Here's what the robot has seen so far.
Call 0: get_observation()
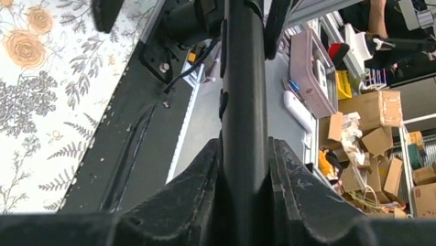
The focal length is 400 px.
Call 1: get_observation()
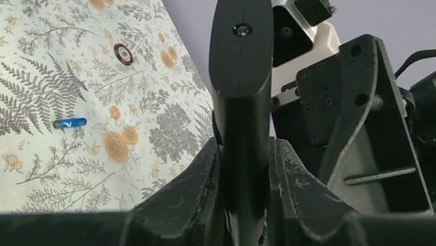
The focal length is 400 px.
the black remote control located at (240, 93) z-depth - 0.3 ft.
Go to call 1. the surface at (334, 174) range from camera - 0.6 ft.
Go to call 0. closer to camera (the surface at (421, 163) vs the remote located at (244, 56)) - The remote located at (244, 56).
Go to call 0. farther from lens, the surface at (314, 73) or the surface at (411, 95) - The surface at (411, 95).
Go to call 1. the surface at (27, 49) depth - 1.6 ft.
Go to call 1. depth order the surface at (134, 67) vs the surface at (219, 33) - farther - The surface at (134, 67).
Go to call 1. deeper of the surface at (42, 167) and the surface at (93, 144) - The surface at (93, 144).
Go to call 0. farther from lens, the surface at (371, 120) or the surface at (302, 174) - The surface at (371, 120).
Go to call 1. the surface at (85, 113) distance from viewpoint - 1.7 ft.
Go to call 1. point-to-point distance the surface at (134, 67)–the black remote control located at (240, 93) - 2.0 ft.
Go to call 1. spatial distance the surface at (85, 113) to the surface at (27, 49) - 0.3 ft.
